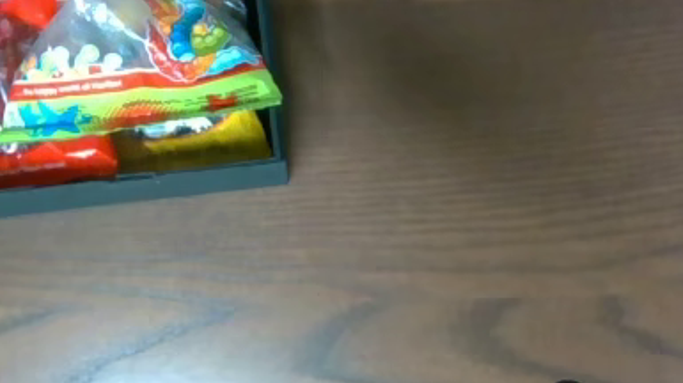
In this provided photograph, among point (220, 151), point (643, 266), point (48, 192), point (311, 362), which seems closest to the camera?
point (48, 192)

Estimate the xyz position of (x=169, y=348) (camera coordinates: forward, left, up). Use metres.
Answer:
(0.324, 0.101, -0.092)

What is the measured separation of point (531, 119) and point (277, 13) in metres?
0.16

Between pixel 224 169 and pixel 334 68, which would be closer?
pixel 224 169

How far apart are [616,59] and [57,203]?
1.099ft

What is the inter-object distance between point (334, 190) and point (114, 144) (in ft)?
0.42

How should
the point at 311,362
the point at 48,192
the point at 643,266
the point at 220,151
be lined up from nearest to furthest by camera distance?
the point at 48,192, the point at 220,151, the point at 311,362, the point at 643,266

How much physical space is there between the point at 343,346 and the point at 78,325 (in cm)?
15.7

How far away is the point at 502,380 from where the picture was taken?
33.8 centimetres

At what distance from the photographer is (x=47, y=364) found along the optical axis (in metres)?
0.32

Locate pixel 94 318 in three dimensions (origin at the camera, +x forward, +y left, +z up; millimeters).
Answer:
(322, 146, -75)

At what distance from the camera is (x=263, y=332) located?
13.00 inches

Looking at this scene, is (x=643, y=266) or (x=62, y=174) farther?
(x=643, y=266)

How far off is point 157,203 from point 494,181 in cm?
19.9

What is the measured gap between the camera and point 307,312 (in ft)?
1.09

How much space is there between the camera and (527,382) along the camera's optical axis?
13.35 inches

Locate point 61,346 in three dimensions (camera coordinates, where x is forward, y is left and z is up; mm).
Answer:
(319, 166, -92)

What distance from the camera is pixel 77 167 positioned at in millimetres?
276

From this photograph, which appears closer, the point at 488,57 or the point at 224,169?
the point at 224,169

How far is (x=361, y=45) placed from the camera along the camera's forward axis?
357 mm

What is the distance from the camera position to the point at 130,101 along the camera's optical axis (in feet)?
0.84

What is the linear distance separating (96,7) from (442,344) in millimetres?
254

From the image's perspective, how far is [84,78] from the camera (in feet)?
0.83
